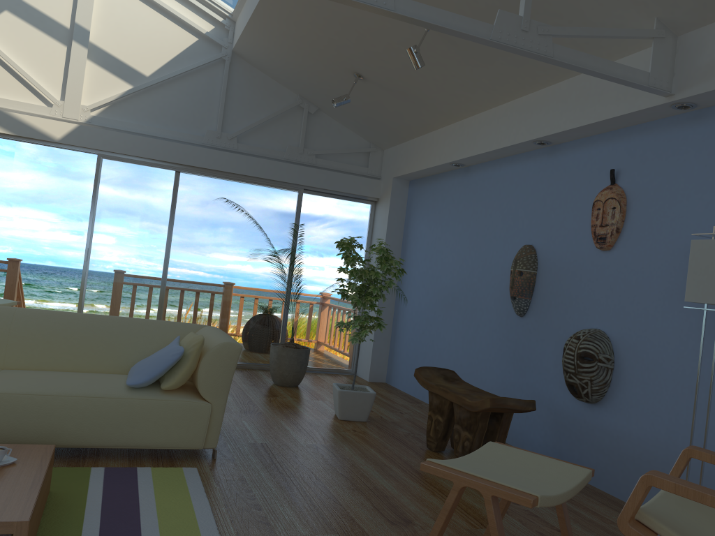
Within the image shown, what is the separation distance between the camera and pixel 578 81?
400cm

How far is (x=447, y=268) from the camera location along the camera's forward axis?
225 inches

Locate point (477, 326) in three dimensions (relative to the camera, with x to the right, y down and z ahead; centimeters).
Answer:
(100, 48, 512)

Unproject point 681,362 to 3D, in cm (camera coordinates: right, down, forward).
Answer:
(171, 50, 326)

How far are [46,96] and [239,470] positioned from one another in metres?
4.36

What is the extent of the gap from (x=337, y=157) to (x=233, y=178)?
119 centimetres

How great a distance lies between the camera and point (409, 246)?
6.52 metres

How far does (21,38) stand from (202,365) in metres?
4.24

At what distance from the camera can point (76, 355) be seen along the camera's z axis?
3.63m

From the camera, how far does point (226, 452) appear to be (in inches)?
139

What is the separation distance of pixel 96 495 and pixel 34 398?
0.65m

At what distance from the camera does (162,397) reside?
322 centimetres

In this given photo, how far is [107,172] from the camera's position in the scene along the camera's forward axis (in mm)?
5986

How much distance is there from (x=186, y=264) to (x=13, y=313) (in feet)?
8.75

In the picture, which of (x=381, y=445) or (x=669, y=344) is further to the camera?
(x=381, y=445)

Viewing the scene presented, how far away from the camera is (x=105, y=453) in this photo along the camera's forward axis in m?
3.26

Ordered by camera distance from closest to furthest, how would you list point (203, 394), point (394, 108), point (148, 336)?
point (203, 394) < point (148, 336) < point (394, 108)

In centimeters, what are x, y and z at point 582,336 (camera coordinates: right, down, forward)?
(138, 42, 379)

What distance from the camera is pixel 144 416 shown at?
10.4ft

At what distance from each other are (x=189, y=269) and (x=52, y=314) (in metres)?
2.57

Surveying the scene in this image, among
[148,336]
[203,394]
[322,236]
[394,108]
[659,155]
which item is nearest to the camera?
[203,394]

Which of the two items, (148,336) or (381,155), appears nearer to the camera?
(148,336)

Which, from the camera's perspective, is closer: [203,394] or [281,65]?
[203,394]
